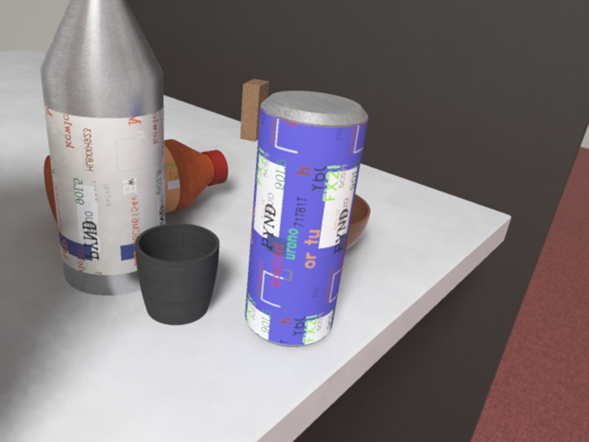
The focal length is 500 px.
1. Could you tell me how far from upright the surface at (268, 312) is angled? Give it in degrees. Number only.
0
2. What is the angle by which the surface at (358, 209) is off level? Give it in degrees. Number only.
80
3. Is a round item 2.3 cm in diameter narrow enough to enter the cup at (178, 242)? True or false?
true
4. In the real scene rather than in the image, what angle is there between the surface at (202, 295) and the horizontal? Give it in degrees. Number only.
82
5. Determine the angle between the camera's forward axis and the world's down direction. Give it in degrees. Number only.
64
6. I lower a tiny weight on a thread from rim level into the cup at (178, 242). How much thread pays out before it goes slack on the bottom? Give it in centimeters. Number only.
3.7
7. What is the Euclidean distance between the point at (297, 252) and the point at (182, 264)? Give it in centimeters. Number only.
6.3
